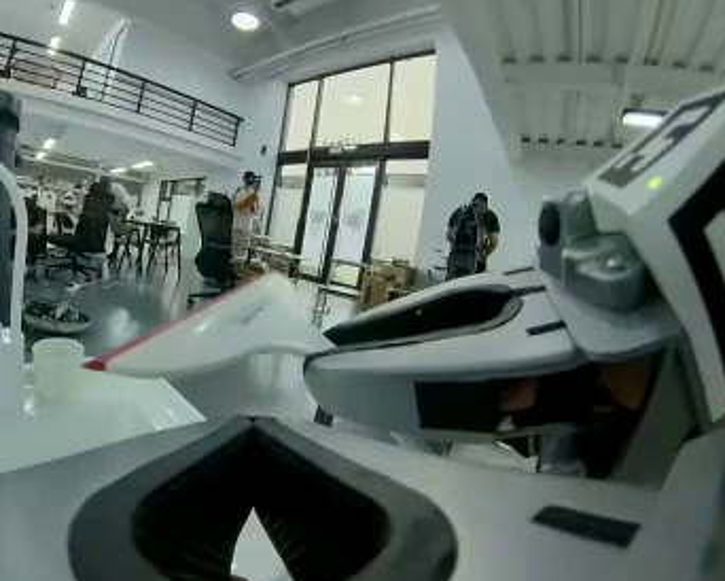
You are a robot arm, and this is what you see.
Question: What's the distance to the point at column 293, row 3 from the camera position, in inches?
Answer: 154.2

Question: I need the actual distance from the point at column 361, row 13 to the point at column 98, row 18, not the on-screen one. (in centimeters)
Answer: 428.6

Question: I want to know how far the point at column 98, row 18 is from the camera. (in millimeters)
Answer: 2824

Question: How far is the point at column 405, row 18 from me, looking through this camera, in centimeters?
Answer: 395.4

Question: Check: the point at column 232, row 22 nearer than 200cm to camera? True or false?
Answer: false

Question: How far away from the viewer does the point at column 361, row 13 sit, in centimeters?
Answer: 416.6

